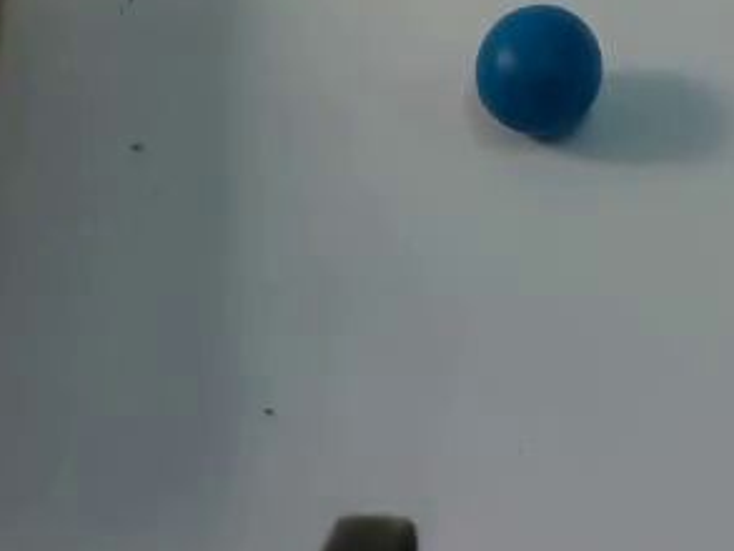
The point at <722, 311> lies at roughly 0.474 metres from the camera.
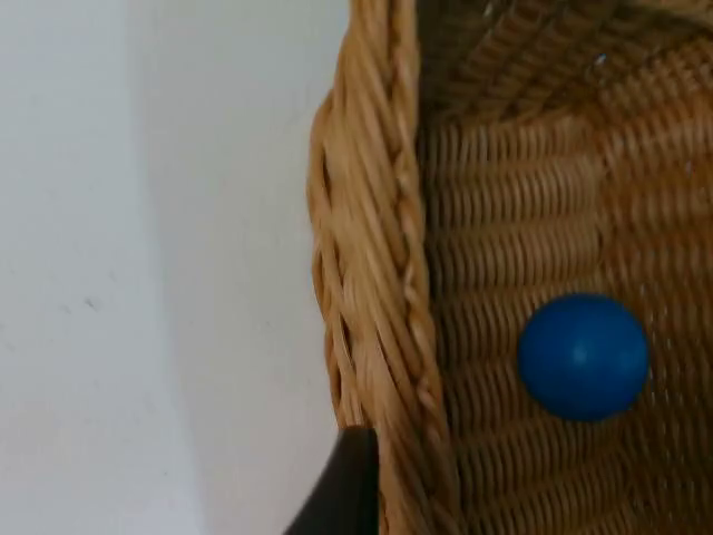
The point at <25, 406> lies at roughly 0.171 metres from the camera.
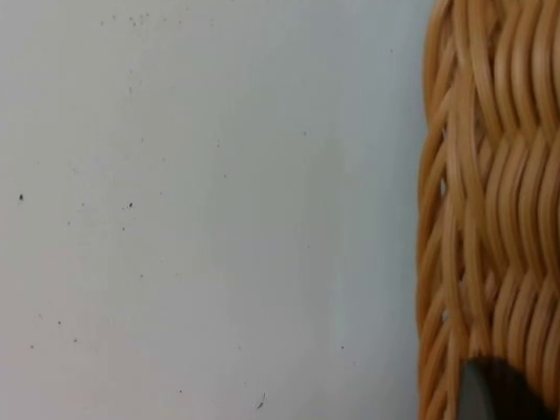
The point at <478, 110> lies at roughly 0.131 metres from the camera.
